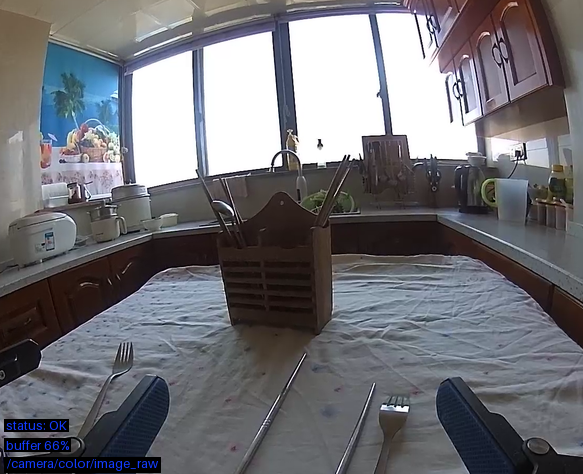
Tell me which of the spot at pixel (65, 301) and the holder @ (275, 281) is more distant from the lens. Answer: That would be the spot at pixel (65, 301).
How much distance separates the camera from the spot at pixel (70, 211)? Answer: About 160 cm from the camera.
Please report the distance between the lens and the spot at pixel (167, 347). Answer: Maybe 39 cm.
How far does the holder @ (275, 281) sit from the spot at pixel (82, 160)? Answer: I'd say 212 cm.
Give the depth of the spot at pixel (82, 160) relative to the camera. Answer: Maybe 186 cm.
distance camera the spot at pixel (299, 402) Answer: The camera is 26 cm from the spot at pixel (299, 402).
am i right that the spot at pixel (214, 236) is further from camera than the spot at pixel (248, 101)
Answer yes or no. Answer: no
